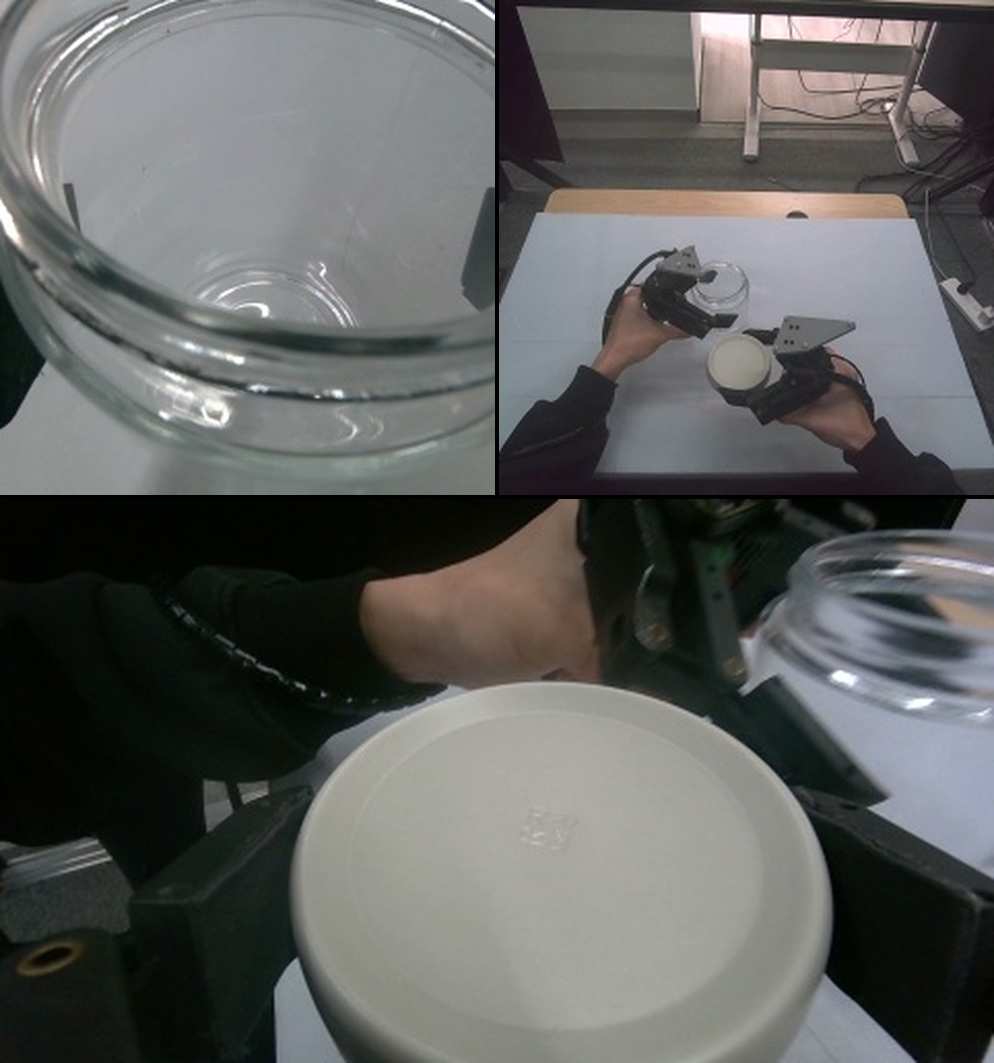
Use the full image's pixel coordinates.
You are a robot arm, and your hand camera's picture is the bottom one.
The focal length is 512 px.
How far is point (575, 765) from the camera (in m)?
0.087
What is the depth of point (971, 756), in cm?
30.0
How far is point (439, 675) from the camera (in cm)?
23.2
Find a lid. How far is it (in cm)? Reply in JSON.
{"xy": [563, 875], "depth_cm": 7.3}
